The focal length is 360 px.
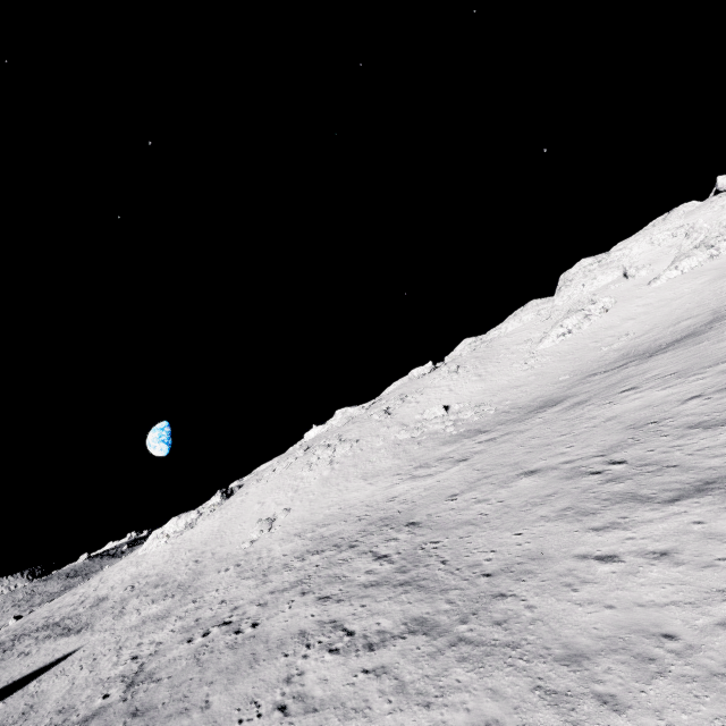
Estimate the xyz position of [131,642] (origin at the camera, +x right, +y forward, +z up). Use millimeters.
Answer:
(-14838, 23219, -17886)

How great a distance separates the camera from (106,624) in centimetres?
2889

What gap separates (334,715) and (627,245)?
75.8m

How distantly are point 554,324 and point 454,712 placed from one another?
5280 cm

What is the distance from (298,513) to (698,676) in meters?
31.1

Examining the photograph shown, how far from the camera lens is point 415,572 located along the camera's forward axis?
47.0ft

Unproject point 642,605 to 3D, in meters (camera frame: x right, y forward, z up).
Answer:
(6.63, 8.60, -5.74)

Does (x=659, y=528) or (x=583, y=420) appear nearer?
(x=659, y=528)

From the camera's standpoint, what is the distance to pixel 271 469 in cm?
5209

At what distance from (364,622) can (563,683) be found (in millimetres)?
6887

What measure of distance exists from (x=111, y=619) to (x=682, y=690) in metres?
37.8

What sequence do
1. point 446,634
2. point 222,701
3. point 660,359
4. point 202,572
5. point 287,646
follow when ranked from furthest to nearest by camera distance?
point 202,572 > point 660,359 > point 287,646 > point 222,701 > point 446,634

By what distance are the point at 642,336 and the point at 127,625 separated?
2037 inches

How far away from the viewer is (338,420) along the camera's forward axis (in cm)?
6450

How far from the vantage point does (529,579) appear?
36.5 feet

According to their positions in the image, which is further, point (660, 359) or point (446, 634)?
point (660, 359)

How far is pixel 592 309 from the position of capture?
47719mm

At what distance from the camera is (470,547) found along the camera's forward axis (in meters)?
14.2

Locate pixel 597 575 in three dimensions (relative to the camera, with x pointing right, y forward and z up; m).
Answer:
(6.50, 10.08, -5.91)

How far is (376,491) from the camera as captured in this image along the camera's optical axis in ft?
98.1

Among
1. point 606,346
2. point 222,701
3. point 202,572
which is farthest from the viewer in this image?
point 606,346

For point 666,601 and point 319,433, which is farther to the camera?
point 319,433

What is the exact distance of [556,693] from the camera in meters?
7.49
